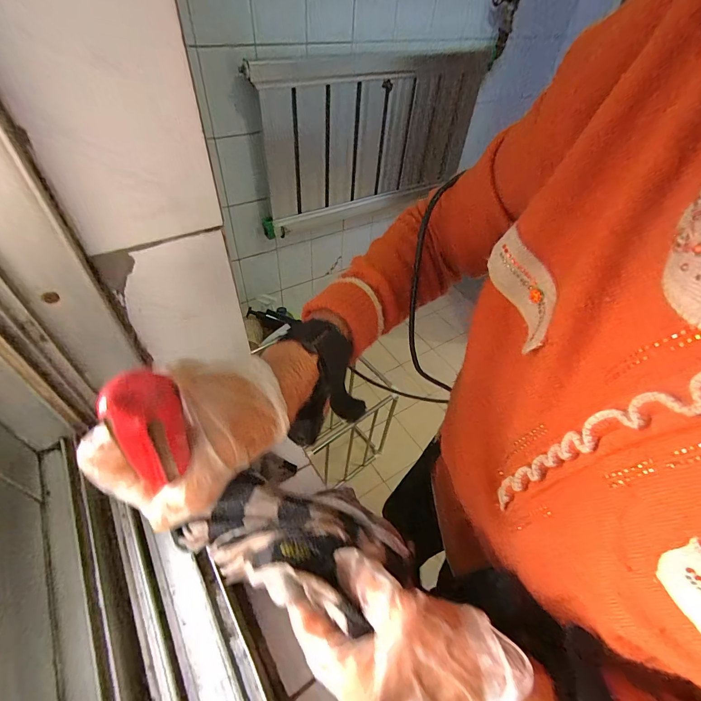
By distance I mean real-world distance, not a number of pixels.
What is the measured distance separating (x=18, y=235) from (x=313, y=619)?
0.304 metres

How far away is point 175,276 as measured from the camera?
324mm

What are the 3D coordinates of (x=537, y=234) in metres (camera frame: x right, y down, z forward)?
(0.108, -0.067, 0.205)

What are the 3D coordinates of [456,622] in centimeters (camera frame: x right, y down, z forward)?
(5.8, 14.8, 19.5)

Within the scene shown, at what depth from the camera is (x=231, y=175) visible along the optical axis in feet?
3.655

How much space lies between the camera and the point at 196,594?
275 mm

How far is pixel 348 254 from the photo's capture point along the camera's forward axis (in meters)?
1.600

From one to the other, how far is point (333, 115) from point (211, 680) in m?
1.319

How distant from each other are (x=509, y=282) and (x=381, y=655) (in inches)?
8.79

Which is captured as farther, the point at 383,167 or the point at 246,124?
the point at 383,167

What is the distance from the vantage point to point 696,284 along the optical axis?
12.1 cm

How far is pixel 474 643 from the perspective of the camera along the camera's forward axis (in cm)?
18.8

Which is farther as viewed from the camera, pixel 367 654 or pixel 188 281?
pixel 188 281

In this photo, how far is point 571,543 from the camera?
0.199 m

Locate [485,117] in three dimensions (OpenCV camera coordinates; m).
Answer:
(0.536, -0.929, 1.422)

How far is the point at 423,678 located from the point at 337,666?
1.76 inches

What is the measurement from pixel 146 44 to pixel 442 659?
387 millimetres

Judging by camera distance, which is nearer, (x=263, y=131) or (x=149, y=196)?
(x=149, y=196)

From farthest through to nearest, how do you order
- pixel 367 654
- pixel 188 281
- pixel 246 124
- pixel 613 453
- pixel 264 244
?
pixel 264 244 > pixel 246 124 > pixel 188 281 > pixel 367 654 > pixel 613 453

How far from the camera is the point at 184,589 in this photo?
10.87 inches

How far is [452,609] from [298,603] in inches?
3.45

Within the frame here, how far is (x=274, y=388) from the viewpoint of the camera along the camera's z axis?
206 millimetres

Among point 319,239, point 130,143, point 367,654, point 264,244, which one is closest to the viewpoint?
point 367,654
